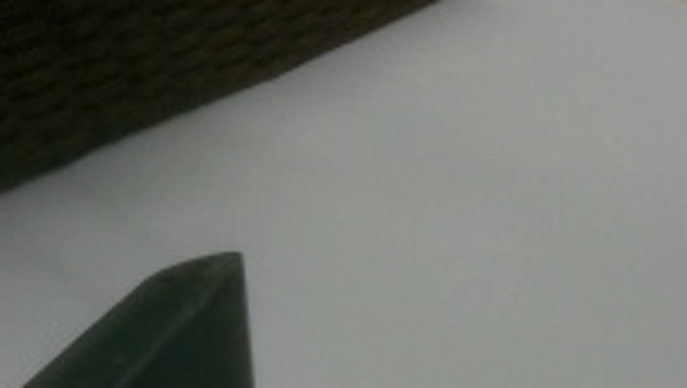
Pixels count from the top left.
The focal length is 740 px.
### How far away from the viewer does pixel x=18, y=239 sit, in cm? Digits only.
36.0

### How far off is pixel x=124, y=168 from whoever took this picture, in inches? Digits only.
15.8

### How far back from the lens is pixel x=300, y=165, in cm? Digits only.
37.6

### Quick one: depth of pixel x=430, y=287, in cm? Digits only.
28.1

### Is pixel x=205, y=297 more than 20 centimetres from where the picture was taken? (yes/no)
no

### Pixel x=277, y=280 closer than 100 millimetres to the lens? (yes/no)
no

